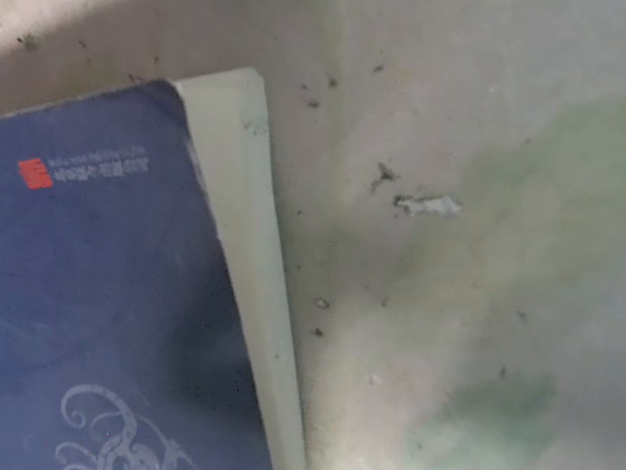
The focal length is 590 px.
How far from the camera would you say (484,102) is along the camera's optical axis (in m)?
0.116

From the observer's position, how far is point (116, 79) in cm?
13.3

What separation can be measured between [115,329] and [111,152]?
0.114 ft

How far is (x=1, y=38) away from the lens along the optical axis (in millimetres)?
139

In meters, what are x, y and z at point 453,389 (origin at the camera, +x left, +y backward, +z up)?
(-0.026, -0.122, -0.028)

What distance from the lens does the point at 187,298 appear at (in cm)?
10.9

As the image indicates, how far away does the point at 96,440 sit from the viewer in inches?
4.87

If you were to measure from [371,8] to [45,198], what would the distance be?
73mm

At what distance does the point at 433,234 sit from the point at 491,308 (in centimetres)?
1.7

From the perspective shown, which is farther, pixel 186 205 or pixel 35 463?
pixel 35 463

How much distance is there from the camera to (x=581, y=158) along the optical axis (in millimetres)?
114

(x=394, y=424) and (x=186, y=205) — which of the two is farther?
(x=394, y=424)

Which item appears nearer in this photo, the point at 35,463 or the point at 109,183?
the point at 109,183

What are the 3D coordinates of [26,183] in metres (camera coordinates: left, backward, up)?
(0.058, -0.112, 0.010)

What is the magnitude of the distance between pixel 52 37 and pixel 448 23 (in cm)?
8.9

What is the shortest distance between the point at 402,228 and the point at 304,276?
0.072 feet

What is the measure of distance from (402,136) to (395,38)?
1.7 cm

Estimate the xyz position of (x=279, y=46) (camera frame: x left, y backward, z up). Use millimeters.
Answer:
(8, -123, 36)

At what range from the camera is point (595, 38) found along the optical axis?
0.112 metres

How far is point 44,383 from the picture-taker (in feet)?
0.411

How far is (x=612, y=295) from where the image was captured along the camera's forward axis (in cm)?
11.5
